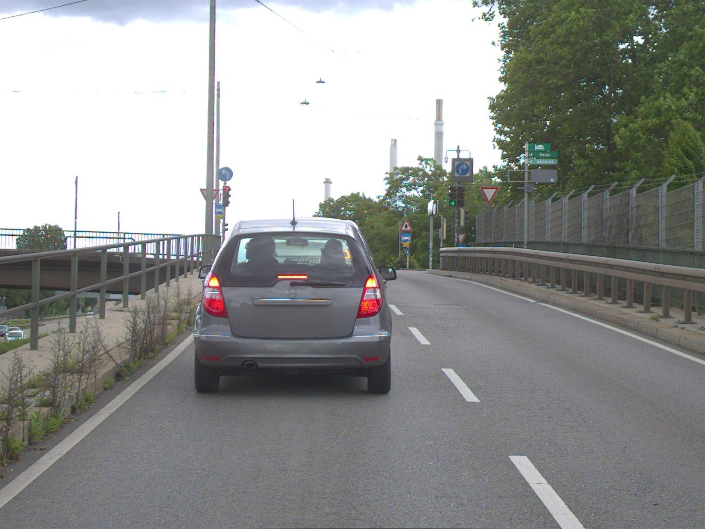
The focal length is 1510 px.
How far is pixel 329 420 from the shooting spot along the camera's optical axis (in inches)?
473

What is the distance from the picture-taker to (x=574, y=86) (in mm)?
43952

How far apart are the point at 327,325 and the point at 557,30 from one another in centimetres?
3714

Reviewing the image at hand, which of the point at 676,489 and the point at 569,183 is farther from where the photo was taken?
the point at 569,183

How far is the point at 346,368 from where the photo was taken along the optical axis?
13.0 metres

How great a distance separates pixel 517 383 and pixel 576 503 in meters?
6.57

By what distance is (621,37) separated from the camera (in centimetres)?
4104

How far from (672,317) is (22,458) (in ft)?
51.7

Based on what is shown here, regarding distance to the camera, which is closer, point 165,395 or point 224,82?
point 165,395

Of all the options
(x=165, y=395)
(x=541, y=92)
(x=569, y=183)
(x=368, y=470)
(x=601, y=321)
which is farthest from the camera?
(x=569, y=183)

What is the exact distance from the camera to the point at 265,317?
42.8 ft

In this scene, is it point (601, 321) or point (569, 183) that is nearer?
point (601, 321)

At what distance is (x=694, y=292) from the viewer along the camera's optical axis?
24.6 meters

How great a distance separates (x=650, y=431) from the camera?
11.6 meters

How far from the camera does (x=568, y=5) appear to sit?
48.5 m

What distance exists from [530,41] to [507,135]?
4127 millimetres

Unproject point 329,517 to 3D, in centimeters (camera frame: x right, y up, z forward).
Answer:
(-12, -135, 810)

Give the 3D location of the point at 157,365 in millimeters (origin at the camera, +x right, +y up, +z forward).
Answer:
(-2081, -1073, 16133)

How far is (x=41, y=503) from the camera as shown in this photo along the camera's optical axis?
27.5 feet

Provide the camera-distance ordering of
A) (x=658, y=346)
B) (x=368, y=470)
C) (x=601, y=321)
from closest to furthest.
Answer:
(x=368, y=470) < (x=658, y=346) < (x=601, y=321)

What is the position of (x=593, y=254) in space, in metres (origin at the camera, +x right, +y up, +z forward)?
(5.40, 0.22, 33.78)

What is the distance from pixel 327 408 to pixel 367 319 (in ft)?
2.81

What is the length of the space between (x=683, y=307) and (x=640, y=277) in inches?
96.2
